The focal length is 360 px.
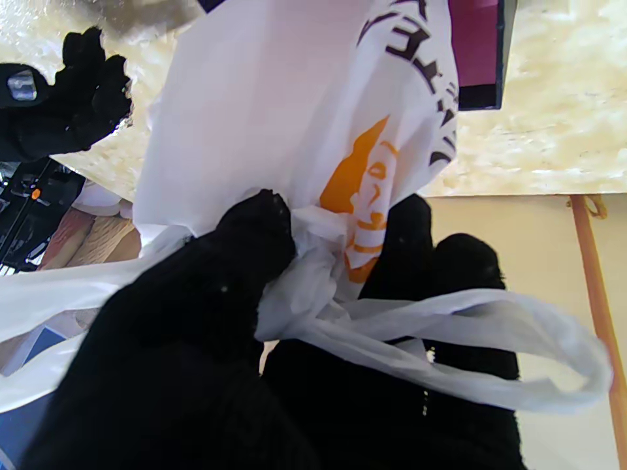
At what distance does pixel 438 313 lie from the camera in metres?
0.090

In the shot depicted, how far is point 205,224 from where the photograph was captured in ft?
0.372

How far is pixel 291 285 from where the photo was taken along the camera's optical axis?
9.6cm

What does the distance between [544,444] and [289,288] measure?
1.025ft

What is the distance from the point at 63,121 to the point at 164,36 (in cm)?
12.8

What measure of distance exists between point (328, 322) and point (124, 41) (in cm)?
35.0

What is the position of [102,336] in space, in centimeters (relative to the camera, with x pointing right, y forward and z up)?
(-3.7, 5.9, -1.8)

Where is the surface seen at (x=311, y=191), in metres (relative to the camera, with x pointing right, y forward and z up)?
(-0.001, 0.102, 0.012)

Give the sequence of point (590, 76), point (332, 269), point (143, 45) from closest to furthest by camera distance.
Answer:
point (332, 269)
point (590, 76)
point (143, 45)

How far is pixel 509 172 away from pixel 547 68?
118 mm

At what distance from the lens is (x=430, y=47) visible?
0.101 m

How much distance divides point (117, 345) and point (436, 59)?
4.09 inches

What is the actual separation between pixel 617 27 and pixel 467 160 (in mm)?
148

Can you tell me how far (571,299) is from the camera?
1.094ft

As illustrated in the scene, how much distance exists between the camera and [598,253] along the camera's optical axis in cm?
34.0

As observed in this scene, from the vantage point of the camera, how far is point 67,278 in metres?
0.097

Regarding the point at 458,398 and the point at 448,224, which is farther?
the point at 448,224

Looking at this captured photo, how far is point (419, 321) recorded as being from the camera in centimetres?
9.1

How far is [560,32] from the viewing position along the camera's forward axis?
215mm

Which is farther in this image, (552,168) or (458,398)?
(552,168)

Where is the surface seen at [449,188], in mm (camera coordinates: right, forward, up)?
(142, 393, 49)

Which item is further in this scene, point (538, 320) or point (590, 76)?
point (590, 76)

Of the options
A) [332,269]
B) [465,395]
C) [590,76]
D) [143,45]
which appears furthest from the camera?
[143,45]
